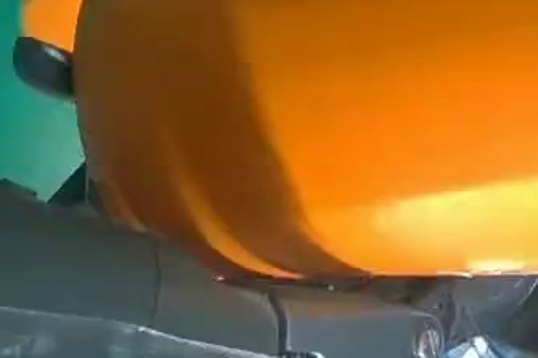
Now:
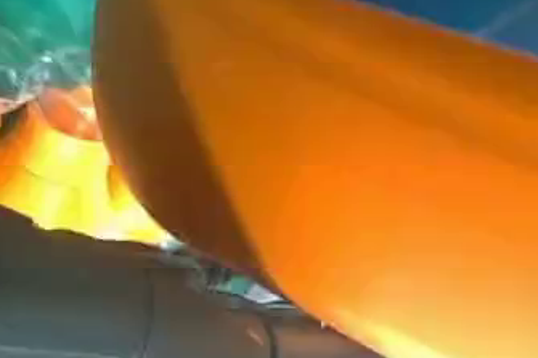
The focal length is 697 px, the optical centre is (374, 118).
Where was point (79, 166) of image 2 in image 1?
out of view
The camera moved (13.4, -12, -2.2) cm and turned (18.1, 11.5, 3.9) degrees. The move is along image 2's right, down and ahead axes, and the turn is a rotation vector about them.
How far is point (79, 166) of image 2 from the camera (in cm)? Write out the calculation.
Match in image 1: out of view, so can't triangulate
Depth ≈ 33.9 cm
